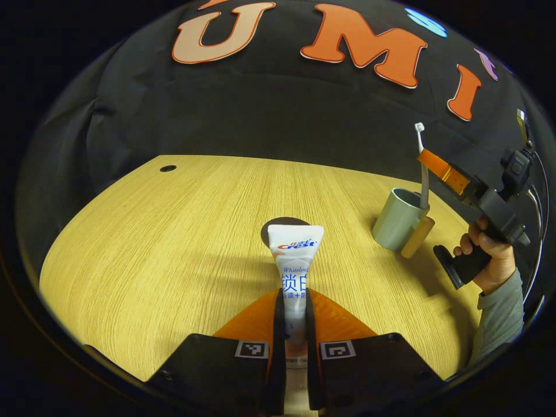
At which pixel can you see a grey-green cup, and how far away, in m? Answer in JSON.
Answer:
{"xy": [397, 219], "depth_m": 0.276}

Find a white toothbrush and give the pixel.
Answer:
[424, 171]

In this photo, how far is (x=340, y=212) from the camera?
0.398 metres

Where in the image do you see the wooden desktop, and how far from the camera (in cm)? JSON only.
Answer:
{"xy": [183, 231], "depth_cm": 29.1}

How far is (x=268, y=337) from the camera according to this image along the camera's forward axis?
0.241 feet

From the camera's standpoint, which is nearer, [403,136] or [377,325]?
[377,325]

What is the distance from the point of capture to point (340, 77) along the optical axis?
446mm

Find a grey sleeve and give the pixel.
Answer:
(499, 318)

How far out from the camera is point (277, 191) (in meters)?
0.447

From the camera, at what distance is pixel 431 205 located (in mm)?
507

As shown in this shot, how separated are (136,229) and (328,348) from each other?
0.373 m

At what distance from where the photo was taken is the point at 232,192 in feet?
1.374

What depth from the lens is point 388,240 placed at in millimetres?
300

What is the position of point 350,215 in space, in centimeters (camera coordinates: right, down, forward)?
(16.3, 1.8, 39.3)

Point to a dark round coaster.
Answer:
(267, 233)

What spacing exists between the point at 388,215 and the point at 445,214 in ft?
1.422

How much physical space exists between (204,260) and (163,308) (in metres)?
0.104

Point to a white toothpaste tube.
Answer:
(295, 260)

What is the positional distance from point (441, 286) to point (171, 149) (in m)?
0.985

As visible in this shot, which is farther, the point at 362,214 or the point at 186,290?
the point at 362,214

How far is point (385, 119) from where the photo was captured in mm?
537

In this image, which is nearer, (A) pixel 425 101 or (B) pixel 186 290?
(B) pixel 186 290

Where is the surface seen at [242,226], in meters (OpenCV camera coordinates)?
(-0.063, 0.035, 0.322)
